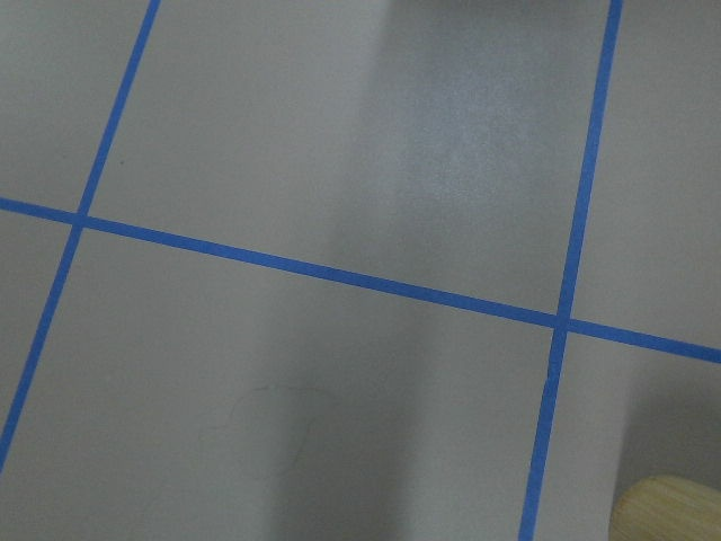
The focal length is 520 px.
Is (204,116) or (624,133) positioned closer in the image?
(624,133)

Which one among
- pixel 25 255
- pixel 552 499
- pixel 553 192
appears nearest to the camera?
pixel 552 499

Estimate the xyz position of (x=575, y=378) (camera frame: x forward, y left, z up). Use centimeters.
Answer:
(37.8, -15.5, -7.9)

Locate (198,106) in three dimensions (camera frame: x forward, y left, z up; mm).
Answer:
(446, 140, 139)

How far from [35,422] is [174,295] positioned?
14.5 centimetres

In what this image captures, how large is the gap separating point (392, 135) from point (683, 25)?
0.25 m

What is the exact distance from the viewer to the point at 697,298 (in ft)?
1.25

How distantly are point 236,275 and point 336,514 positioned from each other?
0.20 meters

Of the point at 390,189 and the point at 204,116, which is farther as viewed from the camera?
the point at 204,116

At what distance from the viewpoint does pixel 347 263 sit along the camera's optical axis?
0.41 m

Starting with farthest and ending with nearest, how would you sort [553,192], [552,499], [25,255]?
[25,255]
[553,192]
[552,499]

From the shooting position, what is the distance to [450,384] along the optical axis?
38.5 centimetres

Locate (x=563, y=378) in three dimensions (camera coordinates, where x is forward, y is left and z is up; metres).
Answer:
(0.379, -0.147, -0.080)

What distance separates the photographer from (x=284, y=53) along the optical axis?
44.8cm

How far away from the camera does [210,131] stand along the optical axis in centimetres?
44.1

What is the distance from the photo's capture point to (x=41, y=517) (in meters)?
0.39

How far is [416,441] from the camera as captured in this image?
0.38m

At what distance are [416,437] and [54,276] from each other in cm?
31.9

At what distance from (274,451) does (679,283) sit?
325 millimetres

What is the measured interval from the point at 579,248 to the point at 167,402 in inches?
13.26

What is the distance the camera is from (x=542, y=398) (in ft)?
1.24

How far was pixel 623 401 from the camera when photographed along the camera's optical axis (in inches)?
14.65
